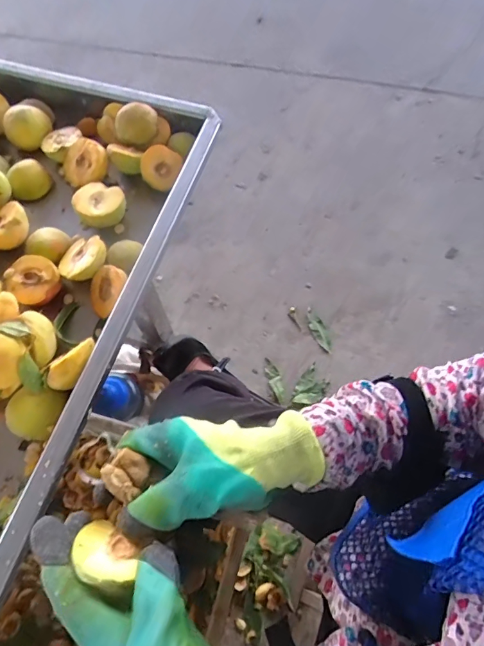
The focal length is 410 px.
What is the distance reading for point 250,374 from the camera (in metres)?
0.90

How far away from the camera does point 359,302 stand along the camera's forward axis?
0.98 meters

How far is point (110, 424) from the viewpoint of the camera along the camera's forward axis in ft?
1.88

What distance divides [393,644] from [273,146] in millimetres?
1128

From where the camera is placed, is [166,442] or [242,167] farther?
[242,167]

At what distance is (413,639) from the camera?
311 millimetres

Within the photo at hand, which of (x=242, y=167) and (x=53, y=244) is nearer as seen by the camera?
(x=53, y=244)

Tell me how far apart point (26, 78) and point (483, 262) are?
1047 millimetres

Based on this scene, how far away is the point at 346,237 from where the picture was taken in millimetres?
1071

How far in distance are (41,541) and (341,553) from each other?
0.25m

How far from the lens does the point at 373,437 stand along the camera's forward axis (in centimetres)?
31.1

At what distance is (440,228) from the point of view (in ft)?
3.53

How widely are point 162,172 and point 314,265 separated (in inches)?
21.38

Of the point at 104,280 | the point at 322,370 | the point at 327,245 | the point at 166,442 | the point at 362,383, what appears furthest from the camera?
the point at 327,245

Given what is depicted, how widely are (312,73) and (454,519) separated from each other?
1.45 metres

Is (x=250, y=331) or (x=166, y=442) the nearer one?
(x=166, y=442)

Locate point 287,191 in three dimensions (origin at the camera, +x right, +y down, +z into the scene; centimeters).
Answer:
(12.5, -35.7, 111.4)

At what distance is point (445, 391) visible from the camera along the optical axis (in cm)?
32.7

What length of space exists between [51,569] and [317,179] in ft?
3.66

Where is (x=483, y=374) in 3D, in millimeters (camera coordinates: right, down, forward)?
(189, 40, 322)

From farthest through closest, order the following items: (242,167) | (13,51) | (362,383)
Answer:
(13,51), (242,167), (362,383)

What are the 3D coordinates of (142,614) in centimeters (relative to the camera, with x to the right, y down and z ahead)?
(-5.6, 16.5, 23.3)

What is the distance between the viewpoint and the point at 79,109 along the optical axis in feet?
2.11
